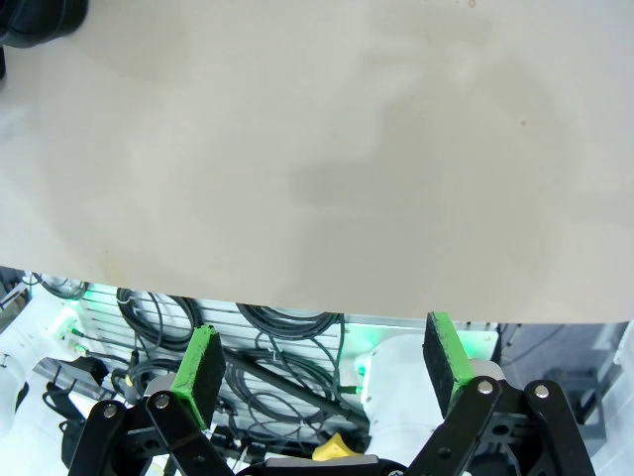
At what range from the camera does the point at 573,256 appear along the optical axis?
0.815ft

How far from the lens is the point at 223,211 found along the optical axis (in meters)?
0.30

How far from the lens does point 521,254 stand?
0.26 m

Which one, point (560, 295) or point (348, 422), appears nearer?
point (560, 295)

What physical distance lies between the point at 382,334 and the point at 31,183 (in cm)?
53.5

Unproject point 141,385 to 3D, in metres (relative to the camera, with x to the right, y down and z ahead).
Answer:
(-0.415, 0.321, 0.730)

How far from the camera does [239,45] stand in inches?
8.87

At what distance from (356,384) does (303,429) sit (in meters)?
0.23

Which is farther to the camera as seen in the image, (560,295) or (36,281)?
(36,281)

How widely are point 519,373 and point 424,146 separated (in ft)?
5.72

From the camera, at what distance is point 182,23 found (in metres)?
0.22

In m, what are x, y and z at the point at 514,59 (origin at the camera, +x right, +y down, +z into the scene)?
(0.130, -0.124, 0.189)

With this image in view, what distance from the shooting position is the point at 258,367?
0.61 m

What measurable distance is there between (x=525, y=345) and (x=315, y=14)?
167.7cm

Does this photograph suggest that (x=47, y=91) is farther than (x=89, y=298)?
No

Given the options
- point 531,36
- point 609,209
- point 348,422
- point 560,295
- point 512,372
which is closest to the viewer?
point 531,36

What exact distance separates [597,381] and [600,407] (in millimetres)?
173

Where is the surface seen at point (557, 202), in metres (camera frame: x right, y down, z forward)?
(0.183, -0.035, 0.231)

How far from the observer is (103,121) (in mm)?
279

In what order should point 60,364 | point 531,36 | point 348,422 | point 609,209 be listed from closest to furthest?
point 531,36 < point 609,209 < point 348,422 < point 60,364

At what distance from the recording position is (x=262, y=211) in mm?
294

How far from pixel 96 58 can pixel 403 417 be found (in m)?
0.52

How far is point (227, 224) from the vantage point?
1.013ft
